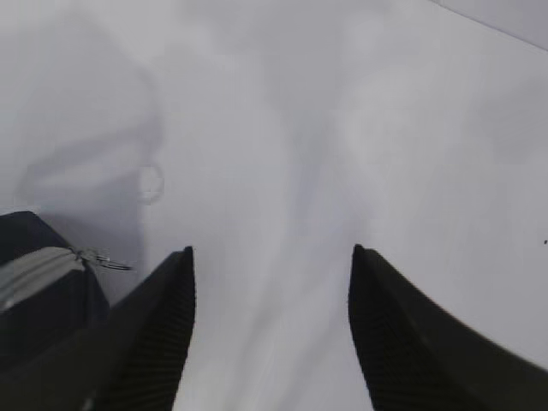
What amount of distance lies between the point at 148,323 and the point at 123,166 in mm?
269

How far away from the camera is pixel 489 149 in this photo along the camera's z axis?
0.371 metres

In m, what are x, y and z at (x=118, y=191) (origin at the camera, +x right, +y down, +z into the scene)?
(-0.122, 0.001, 0.326)

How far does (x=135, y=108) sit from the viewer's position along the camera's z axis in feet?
1.102

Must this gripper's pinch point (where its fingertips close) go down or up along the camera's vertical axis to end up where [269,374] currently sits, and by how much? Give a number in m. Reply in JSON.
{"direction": "down", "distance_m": 0.117}

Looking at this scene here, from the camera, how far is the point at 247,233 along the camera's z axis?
33.5cm

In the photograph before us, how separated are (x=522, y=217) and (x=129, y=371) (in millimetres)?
381

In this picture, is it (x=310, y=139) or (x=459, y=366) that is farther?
(x=310, y=139)

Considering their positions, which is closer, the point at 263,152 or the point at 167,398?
the point at 167,398

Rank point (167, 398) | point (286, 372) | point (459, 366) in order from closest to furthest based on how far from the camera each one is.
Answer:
point (459, 366) < point (167, 398) < point (286, 372)

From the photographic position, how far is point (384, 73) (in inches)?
14.49

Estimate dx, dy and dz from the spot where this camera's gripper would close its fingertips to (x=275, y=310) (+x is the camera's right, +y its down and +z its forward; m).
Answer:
(0.001, 0.069, 0.210)

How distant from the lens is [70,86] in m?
0.331

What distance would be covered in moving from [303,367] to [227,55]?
26.0 centimetres

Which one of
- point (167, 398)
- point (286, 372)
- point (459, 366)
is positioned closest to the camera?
point (459, 366)

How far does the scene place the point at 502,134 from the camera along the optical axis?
14.74 inches

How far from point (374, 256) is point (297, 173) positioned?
237 millimetres

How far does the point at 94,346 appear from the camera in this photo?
2.87 inches

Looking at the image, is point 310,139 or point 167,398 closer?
point 167,398

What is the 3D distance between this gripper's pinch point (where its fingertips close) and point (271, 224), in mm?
217

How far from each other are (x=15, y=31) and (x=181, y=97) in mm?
136

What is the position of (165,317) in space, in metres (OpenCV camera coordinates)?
(-0.024, 0.027, 0.091)

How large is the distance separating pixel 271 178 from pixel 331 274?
3.61 inches

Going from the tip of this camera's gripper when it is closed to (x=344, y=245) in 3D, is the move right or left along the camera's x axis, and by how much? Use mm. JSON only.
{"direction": "right", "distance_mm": 58}

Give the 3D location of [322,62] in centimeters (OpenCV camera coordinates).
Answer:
(4.0, -10.9, 36.2)

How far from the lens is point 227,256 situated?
33.1 centimetres

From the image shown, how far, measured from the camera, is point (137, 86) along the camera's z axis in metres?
0.338
